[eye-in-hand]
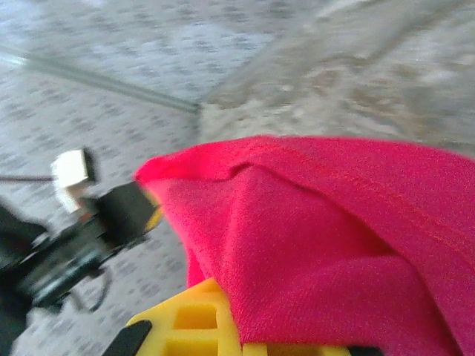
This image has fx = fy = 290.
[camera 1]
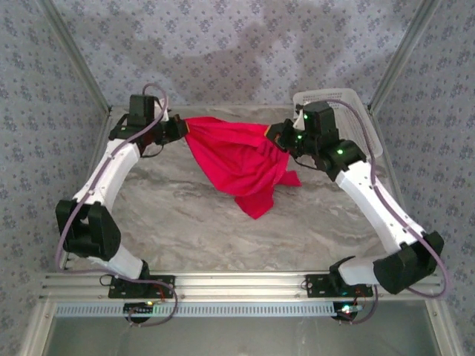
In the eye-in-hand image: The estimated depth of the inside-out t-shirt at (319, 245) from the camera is 3.6 inches.
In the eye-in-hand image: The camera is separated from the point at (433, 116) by 13.3 inches.
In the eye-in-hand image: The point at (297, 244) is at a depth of 3.5 inches.
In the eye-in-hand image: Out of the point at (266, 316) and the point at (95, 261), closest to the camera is the point at (266, 316).
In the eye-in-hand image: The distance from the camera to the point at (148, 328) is 2.4 inches.
